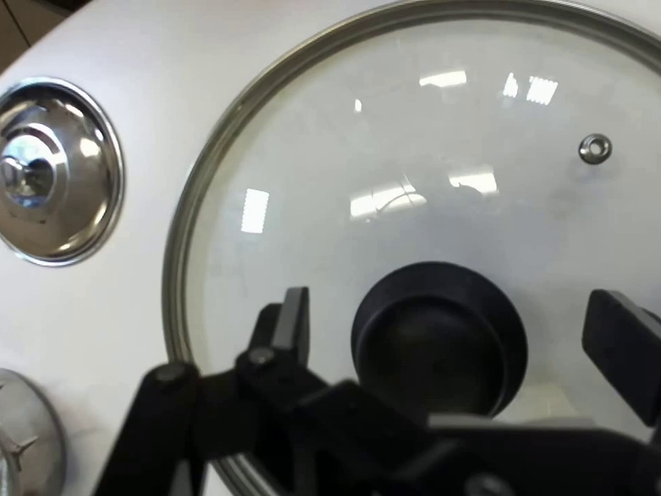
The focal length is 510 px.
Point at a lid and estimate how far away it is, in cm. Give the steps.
Pixel: (48, 166)
Edges: (48, 78), (48, 264)
Apparent size = 264 - 78 = 186 px
Real size: about 9.6 cm
Distance from the camera = focal length * real size / apparent size = 510 * 9.6 / 186 = 26.3 cm
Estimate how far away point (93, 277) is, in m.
0.265
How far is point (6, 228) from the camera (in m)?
0.272
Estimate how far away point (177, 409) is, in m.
0.097
